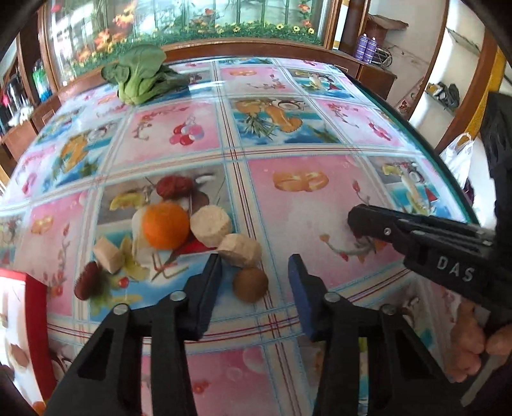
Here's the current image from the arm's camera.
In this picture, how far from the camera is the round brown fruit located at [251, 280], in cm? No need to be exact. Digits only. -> 10
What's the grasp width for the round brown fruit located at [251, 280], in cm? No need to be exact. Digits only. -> 2
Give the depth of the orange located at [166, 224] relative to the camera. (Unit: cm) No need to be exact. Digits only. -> 11
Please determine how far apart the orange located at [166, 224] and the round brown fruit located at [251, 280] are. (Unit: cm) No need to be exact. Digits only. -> 6
